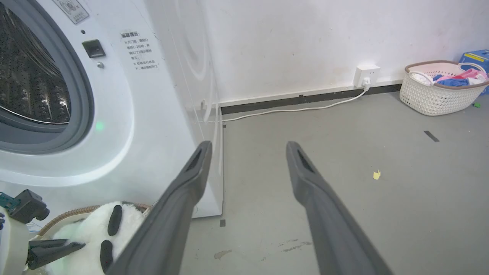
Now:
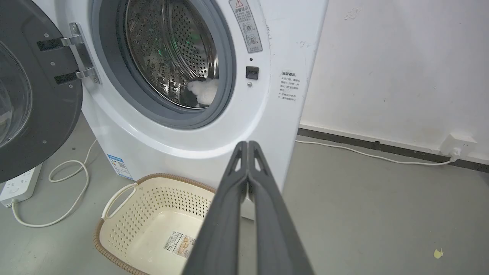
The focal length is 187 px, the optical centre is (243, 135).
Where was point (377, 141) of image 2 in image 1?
[301, 95]
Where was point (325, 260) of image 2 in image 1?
[282, 224]
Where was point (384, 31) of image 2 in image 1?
out of view
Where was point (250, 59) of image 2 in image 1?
[82, 31]
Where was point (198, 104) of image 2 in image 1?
hidden
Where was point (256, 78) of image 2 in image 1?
[102, 54]
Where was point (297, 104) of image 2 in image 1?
[161, 70]
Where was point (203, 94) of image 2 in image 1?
hidden
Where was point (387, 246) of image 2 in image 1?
[333, 186]
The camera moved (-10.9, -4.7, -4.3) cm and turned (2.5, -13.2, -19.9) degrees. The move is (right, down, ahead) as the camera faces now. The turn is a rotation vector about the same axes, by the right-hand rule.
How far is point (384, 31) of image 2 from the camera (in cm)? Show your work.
In image 1: out of view, so can't triangulate
Depth ≈ 64.1 cm
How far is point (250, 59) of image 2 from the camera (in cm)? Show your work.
In image 1: (82, 31)
Lens distortion: too large to triangulate
Depth ≈ 32.0 cm
